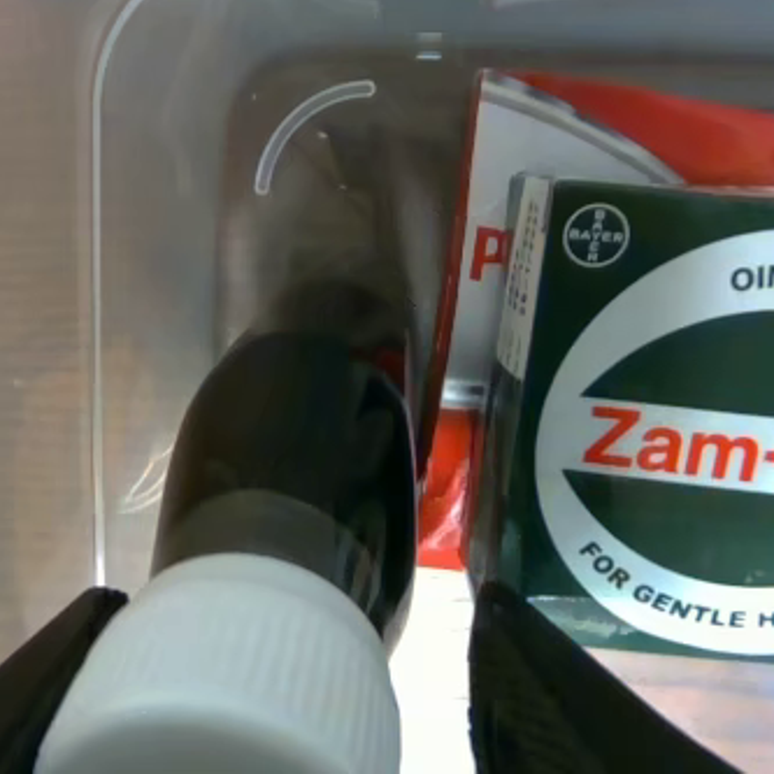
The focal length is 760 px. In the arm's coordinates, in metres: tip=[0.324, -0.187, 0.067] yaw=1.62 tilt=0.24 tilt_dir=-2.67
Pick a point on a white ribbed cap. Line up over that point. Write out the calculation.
White ribbed cap: at (231, 682)
Going straight down, the gripper lands at: (310, 428)
Offset right in the picture ≈ 0.000 m
Offset up in the picture ≈ 0.017 m (measured in the arm's xy plane; from this camera angle, the point appears below the landing spot)
Picture right, in the arm's axes = (cos(yaw), sin(yaw)) = (cos(1.62), sin(1.62)) = (-0.049, 0.999)
Picture up, in the arm's axes = (-sin(yaw), cos(yaw)) = (-0.999, -0.049)
Move = offset right · picture right + offset up · picture up = 0.000 · (-0.049, 0.999) + 0.017 · (-0.999, -0.049) = (-0.017, -0.001) m
New position = tip + move = (0.324, -0.187) + (-0.017, -0.001) = (0.307, -0.188) m
Length of the move = √((-0.017)² + (-0.001)²) = 0.017 m
Already lined up (within 0.02 m)? 0.017 < 0.02, so yes
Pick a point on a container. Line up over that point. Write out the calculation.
Container: at (117, 84)
Going straight down, the gripper lands at: (310, 428)
Offset right in the picture ≈ -0.041 m
Offset up in the picture ≈ 0.073 m
Picture right, in the arm's axes = (cos(yaw), sin(yaw)) = (cos(1.62), sin(1.62)) = (-0.049, 0.999)
Picture up, in the arm's axes = (-sin(yaw), cos(yaw)) = (-0.999, -0.049)
Move = offset right · picture right + offset up · picture up = -0.041 · (-0.049, 0.999) + 0.073 · (-0.999, -0.049) = (-0.071, -0.045) m
New position = tip + move = (0.324, -0.187) + (-0.071, -0.045) = (0.253, -0.232) m
Length of the move = √((-0.071)² + (-0.045)²) = 0.084 m
Already lined up (within 0.02 m)? 0.084 ≥ 0.02, so no
